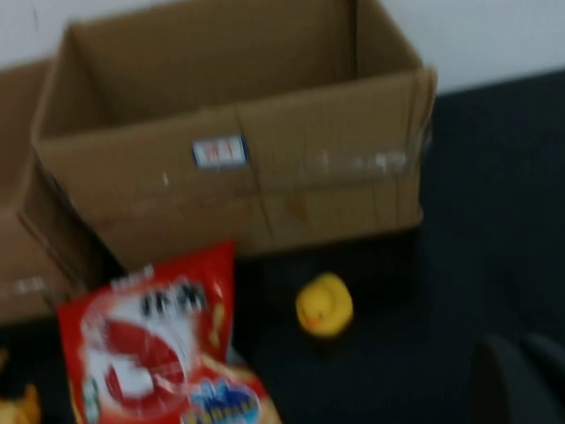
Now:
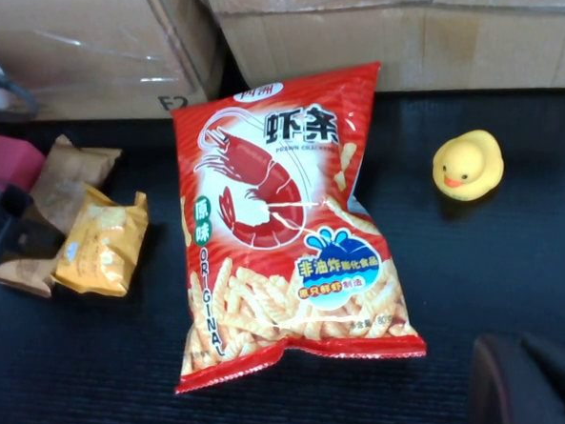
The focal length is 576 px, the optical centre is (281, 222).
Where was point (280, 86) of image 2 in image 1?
[151, 270]
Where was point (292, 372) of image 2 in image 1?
out of view
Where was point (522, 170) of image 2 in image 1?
[368, 302]
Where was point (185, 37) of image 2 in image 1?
[61, 243]
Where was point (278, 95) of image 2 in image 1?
[149, 279]
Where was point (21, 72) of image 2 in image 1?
out of view
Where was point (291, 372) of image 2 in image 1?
out of view
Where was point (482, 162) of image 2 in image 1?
[331, 300]
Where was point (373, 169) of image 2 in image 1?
[247, 325]
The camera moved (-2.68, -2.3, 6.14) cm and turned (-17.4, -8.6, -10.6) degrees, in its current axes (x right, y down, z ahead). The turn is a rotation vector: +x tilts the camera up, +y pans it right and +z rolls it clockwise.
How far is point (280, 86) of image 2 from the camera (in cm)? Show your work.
Same point in image 1: (151, 270)
Lens distortion: small
Without the rotation = (151, 270) rotated by (17.4, 8.6, 10.6) degrees = (247, 77)
Parallax in x = 247 − 280 = -33 px
Pixels from centre = 247 − 281 = -34 px
Depth = (focal length × move right − pixels from centre × move ahead) / parallax = (576 × (-2.68) − (-34) × 6.14) / (-33) = (-1543.68 − (-208.76)) / (-33) = -1334.92 / (-33) = 40.5 cm
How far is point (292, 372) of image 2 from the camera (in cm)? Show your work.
Same point in image 1: out of view, so can't triangulate
Depth by eye ≈ 38.8 cm
